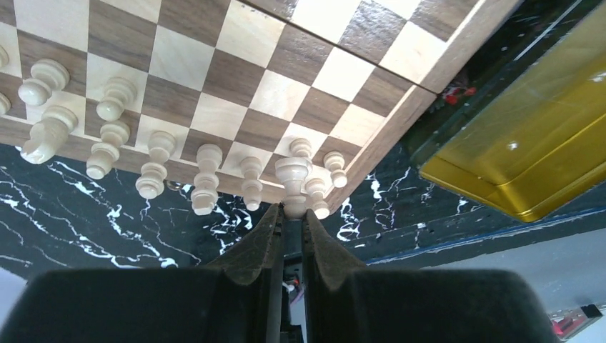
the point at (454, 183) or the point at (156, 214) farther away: The point at (156, 214)
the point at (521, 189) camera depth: 31 cm
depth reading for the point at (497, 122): 26 cm
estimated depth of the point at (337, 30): 17 cm
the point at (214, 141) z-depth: 22 cm
